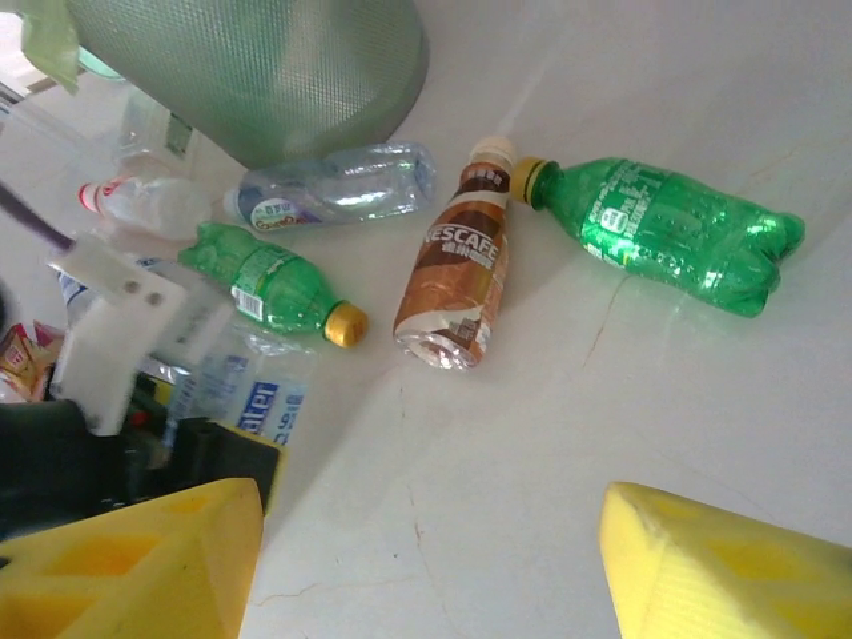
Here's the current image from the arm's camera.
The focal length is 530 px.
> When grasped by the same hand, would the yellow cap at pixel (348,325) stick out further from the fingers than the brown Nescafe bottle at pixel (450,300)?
no
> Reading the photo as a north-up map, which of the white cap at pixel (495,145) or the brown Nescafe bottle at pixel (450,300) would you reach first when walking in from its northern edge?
the white cap
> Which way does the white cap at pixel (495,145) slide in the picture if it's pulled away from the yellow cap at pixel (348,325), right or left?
right
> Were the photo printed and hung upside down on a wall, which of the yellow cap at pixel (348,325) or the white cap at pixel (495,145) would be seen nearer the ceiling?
the yellow cap
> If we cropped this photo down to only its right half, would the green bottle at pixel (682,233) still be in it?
yes
